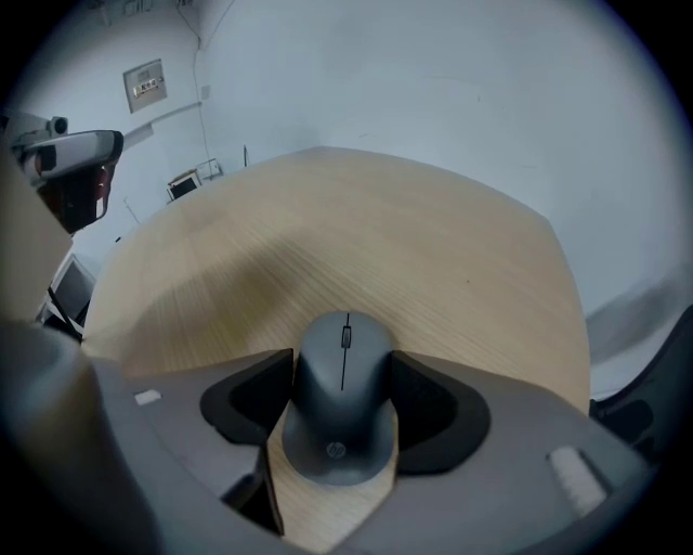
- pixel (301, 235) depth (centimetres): 21
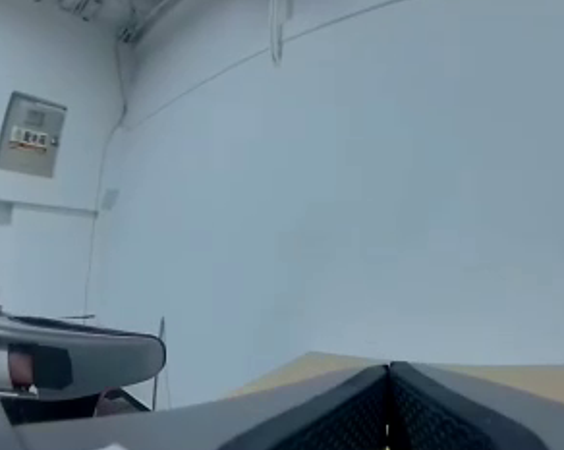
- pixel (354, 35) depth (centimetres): 102
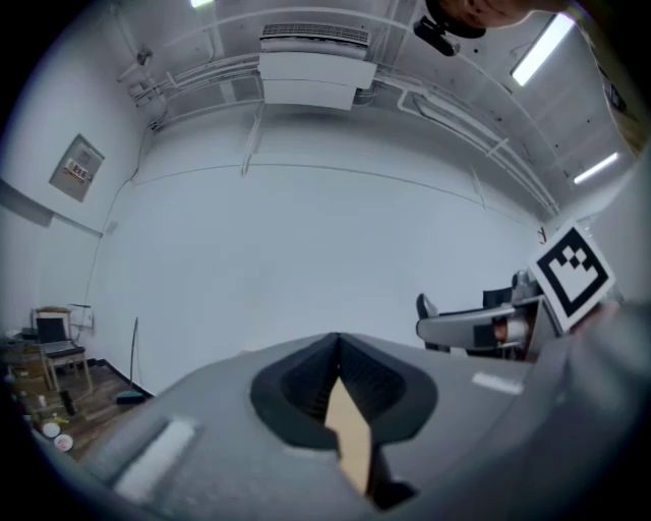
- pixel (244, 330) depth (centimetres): 79
